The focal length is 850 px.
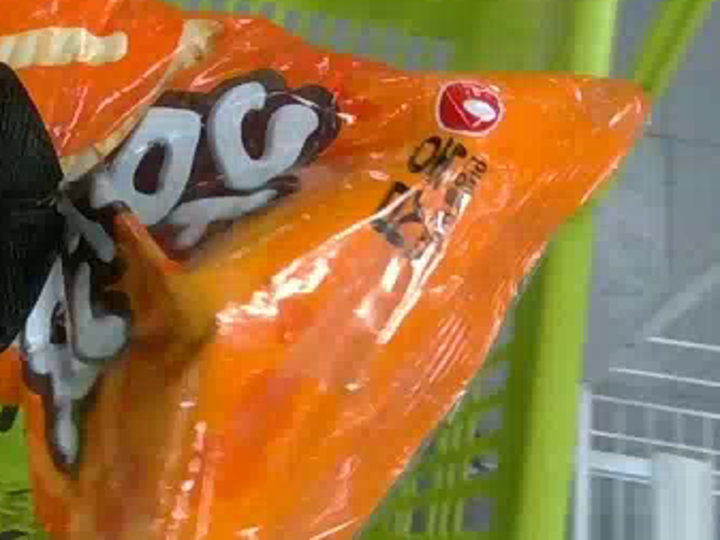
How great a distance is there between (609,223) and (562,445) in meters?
1.069

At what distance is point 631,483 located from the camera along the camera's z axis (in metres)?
0.977

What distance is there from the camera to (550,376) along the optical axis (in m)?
0.236

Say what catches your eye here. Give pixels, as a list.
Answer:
- orange snack bag [293, 312]

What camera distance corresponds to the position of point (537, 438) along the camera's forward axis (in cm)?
23.2

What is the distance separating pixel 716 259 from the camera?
0.471m

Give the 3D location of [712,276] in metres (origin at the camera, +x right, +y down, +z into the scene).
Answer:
(0.201, 0.003, 0.484)

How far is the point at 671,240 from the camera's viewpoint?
1248 mm

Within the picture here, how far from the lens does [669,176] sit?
4.224 ft

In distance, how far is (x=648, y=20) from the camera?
1388 millimetres

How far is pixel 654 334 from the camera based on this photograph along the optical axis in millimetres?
585

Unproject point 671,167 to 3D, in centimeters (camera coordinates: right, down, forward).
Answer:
(47.9, -15.9, 129.3)
